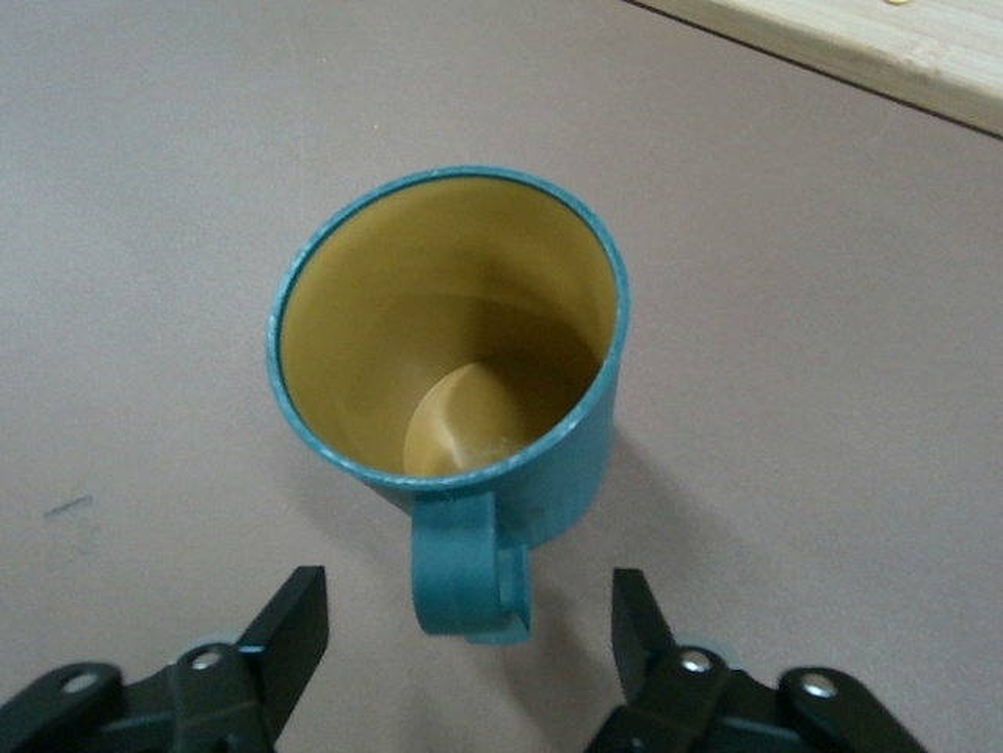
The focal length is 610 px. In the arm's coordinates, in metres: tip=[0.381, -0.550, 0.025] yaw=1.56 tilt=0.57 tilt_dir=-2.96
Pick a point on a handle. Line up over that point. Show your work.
Handle: pixel (467, 581)
Going straight down, the gripper lands at: (468, 613)
Offset right in the image ≈ 0.009 m
Offset up in the image ≈ 0.000 m
Image right, in the arm's axes = (cos(yaw), sin(yaw)) = (cos(1.56), sin(1.56)) = (0.011, 1.000)
Image up, in the arm's axes = (-sin(yaw), cos(yaw)) = (-1.000, 0.011)
Move = offset right * image right + offset up * image up = 0.009 * (0.011, 1.000) + 0.000 * (-1.000, 0.011) = (0.000, 0.009) m
Target = tip + move = (0.381, -0.550) + (0.000, 0.009) = (0.381, -0.541) m
Distance to move = sqrt(0.000^2 + 0.009^2) = 0.009 m
Lined up already (within 0.02 m)? 0.009 < 0.02, so yes
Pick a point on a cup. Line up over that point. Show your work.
Cup: pixel (447, 322)
Going straight down, the gripper lands at: (468, 613)
Offset right in the image ≈ -0.008 m
Offset up in the image ≈ 0.092 m
Image right, in the arm's axes = (cos(yaw), sin(yaw)) = (cos(1.56), sin(1.56)) = (0.011, 1.000)
Image up, in the arm's axes = (-sin(yaw), cos(yaw)) = (-1.000, 0.011)
Move = offset right * image right + offset up * image up = -0.008 * (0.011, 1.000) + 0.092 * (-1.000, 0.011) = (-0.092, -0.007) m
Target = tip + move = (0.381, -0.550) + (-0.092, -0.007) = (0.289, -0.557) m
Distance to move = sqrt((-0.092)^2 + (-0.007)^2) = 0.092 m
Lined up already (within 0.02 m)? 0.092 >= 0.02, so no
